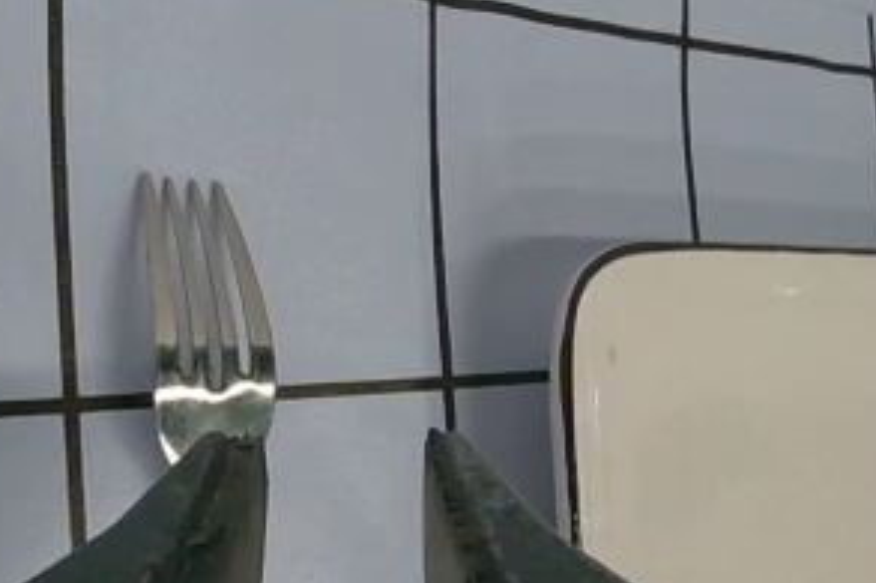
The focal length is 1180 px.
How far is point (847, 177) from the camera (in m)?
0.330
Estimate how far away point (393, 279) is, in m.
0.241
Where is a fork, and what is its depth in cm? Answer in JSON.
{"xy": [213, 354], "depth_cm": 21.4}
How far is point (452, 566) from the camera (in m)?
0.107
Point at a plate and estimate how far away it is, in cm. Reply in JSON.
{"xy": [859, 458], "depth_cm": 30.4}
